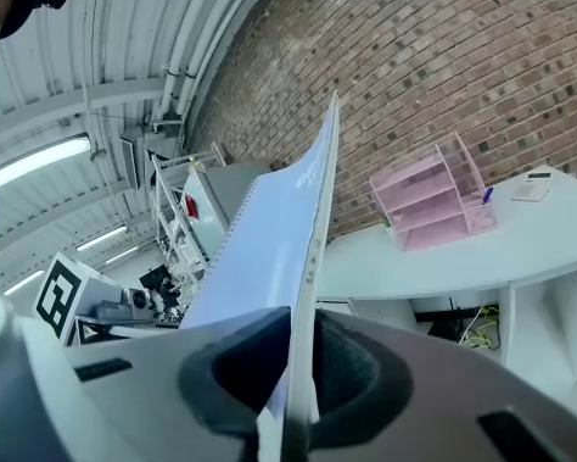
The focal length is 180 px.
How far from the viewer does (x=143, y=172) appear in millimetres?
2251

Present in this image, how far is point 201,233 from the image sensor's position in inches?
47.39

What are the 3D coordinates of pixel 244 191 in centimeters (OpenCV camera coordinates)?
(-27.2, -23.5, 108.8)

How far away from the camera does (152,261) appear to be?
4689 mm

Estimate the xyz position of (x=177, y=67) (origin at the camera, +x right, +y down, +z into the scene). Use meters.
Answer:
(-0.905, -1.266, 1.019)

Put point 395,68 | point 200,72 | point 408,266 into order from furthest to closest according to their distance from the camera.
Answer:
1. point 200,72
2. point 395,68
3. point 408,266

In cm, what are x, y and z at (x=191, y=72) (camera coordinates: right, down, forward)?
(-82.6, -129.3, 112.4)

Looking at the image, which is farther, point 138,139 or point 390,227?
point 138,139

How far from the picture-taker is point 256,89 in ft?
3.680

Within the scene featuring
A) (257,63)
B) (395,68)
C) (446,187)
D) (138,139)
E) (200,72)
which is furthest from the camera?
(138,139)

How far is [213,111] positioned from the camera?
154.4 centimetres

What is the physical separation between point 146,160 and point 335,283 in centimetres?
266.2

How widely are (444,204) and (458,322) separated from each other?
0.777m

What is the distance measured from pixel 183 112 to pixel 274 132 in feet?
3.785

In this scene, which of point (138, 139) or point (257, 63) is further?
point (138, 139)

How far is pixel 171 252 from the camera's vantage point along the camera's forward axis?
9.089 ft

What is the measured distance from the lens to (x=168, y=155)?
2.159 metres

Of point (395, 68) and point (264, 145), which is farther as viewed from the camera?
point (264, 145)

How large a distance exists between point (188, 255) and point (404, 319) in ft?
6.281

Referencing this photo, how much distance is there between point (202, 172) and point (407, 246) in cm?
104.0

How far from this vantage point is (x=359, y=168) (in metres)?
0.929

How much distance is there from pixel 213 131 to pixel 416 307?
7.461ft

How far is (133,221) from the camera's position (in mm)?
3597
